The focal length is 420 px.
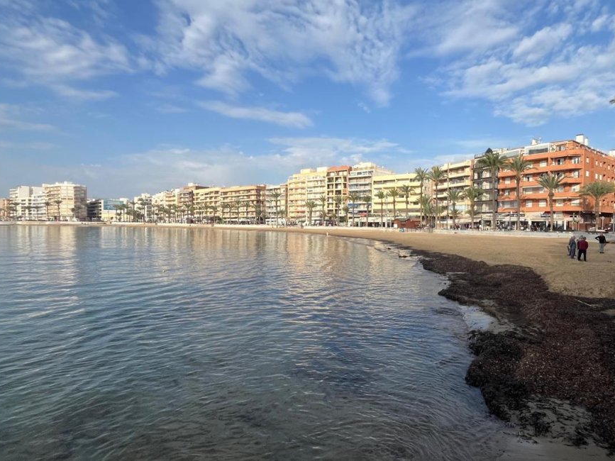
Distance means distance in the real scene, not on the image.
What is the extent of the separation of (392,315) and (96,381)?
9.23m

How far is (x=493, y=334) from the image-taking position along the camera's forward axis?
11.3 m

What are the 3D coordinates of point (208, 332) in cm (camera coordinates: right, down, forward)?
(-294, 310, 1302)

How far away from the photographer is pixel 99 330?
44.7ft

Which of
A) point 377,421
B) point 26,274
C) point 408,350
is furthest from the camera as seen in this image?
point 26,274

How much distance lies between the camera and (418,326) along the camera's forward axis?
13.1 metres

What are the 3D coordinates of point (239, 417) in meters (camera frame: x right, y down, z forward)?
(-1.15, 3.25, 7.38)

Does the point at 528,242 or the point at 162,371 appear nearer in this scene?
the point at 162,371

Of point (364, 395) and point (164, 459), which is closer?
point (164, 459)

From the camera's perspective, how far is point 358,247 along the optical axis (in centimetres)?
5670

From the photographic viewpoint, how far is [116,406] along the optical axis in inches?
318

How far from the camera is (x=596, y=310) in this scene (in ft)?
41.5

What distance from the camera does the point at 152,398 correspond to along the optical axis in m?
8.29

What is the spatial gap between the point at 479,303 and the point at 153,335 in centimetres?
1183

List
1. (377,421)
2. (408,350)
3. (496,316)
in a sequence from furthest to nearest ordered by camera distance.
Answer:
1. (496,316)
2. (408,350)
3. (377,421)

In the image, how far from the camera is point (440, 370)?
9.29 m

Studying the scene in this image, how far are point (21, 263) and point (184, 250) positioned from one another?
17.5m

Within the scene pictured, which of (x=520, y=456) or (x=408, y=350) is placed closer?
(x=520, y=456)

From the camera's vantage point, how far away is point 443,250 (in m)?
42.0

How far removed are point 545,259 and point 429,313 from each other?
626 inches

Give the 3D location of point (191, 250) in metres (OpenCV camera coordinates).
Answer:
(-13.55, 2.34, 51.20)

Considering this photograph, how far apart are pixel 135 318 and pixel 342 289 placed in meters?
9.97

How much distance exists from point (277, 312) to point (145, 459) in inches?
379
